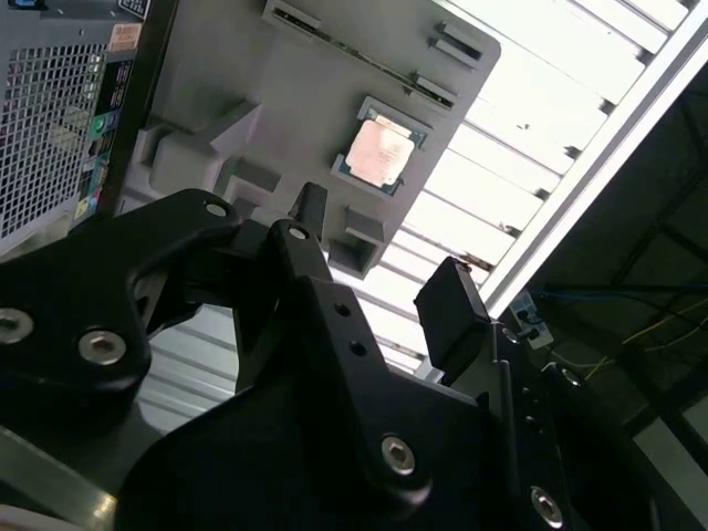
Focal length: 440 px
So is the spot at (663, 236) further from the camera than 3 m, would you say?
nope

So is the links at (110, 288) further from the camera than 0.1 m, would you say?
nope

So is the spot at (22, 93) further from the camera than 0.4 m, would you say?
nope

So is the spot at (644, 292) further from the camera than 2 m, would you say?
nope

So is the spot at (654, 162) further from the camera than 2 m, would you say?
nope

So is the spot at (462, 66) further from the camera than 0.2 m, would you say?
yep

